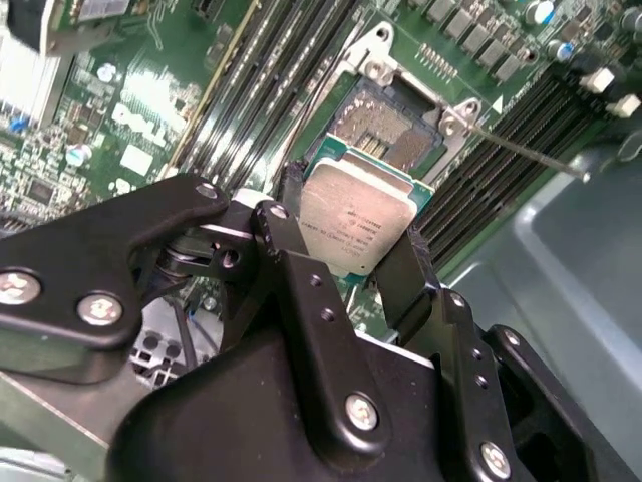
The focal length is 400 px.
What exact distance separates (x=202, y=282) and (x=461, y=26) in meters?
0.194

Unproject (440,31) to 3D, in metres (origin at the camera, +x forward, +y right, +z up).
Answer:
(0.172, 0.053, 0.090)

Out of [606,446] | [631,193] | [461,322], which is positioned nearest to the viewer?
[606,446]

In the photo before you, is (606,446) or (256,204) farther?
(256,204)

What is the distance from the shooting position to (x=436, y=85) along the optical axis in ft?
0.603

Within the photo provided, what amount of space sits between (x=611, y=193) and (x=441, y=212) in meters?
0.078

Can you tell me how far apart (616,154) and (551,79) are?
0.050 meters

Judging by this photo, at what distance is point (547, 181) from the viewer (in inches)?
8.41

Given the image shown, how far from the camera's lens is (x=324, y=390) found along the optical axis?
6.4 centimetres

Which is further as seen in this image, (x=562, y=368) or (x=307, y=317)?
(x=562, y=368)

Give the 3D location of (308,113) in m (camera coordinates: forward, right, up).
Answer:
(0.189, -0.005, 0.059)

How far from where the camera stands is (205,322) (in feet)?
0.924

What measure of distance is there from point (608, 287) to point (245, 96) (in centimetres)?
17.8

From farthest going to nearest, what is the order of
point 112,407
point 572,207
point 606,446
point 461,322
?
1. point 572,207
2. point 461,322
3. point 606,446
4. point 112,407

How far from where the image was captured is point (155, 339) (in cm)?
28.7

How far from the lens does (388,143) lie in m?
0.196

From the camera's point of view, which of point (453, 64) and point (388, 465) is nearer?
point (388, 465)

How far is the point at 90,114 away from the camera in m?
0.188

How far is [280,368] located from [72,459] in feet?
0.111

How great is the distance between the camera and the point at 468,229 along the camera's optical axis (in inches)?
8.83

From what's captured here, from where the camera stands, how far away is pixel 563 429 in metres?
0.090

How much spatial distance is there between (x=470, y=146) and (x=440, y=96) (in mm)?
31

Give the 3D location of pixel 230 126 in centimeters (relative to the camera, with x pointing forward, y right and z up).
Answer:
(19.0, -4.3, 5.3)
